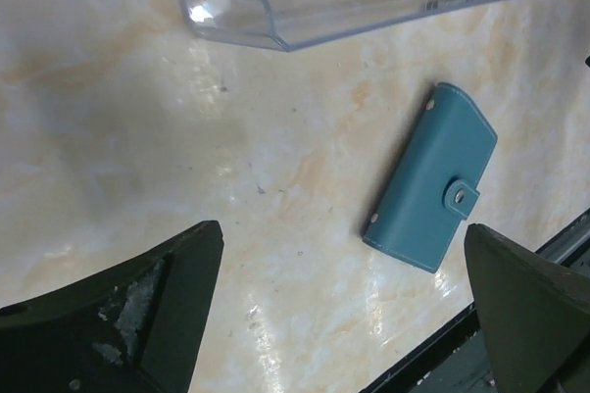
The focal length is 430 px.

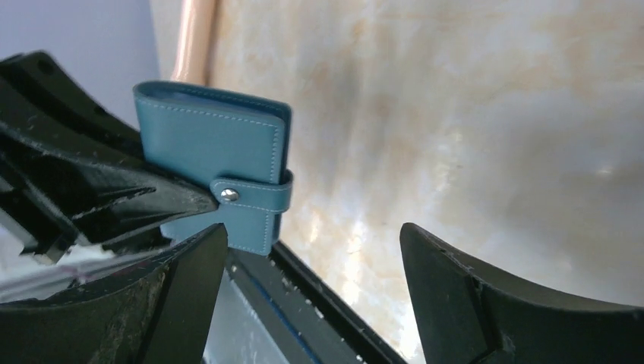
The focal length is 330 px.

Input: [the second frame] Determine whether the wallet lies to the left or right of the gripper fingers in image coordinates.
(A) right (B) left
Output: B
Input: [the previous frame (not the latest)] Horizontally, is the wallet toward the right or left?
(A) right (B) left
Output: A
